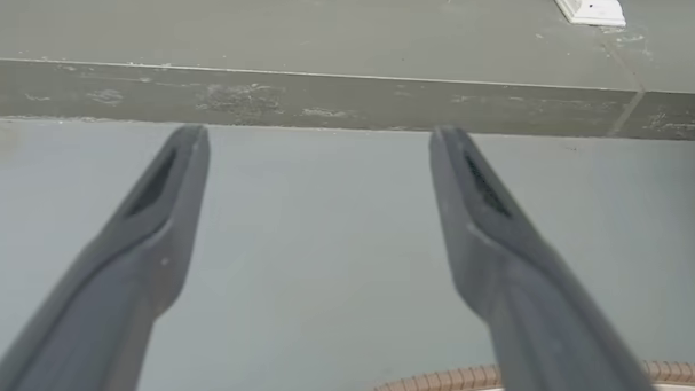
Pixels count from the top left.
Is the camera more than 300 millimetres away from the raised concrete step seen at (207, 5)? Yes.
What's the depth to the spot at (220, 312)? Roughly 466 millimetres.
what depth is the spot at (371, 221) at Roughly 545 millimetres.
